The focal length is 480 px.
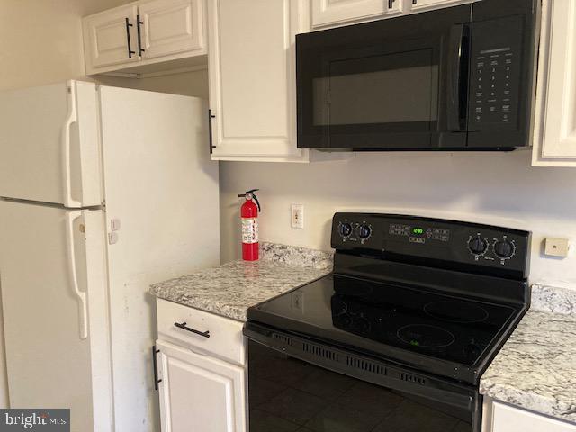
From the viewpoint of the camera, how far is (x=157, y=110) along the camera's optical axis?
2.05 meters

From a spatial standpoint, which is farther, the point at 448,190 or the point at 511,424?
the point at 448,190

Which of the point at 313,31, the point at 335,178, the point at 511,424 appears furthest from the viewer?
the point at 335,178

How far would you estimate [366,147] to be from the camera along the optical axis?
1540 mm

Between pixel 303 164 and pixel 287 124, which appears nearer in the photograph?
pixel 287 124

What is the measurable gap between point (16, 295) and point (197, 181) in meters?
0.99

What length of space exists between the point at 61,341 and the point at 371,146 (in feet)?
4.94

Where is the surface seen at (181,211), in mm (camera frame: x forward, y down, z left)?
(2191, -18, 486)

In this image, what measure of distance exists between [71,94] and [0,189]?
74cm

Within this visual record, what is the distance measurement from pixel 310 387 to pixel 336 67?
1013mm

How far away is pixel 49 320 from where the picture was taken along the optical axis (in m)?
2.06

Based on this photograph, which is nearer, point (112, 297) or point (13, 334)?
point (112, 297)

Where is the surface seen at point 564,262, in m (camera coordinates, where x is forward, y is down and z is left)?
(1.55, 0.15, -0.89)

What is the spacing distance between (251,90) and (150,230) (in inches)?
28.9

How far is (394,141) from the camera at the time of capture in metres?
1.48

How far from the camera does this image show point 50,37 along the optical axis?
248 centimetres

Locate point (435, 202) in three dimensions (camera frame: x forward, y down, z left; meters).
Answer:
(1.81, -0.05, -0.55)

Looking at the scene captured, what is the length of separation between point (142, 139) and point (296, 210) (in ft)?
2.41

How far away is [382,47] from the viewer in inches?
58.1

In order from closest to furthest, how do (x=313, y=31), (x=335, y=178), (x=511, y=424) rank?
(x=511, y=424) → (x=313, y=31) → (x=335, y=178)

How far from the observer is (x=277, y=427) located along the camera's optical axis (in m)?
1.54

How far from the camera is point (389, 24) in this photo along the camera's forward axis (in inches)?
57.2

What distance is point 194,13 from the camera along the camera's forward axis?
2016 millimetres
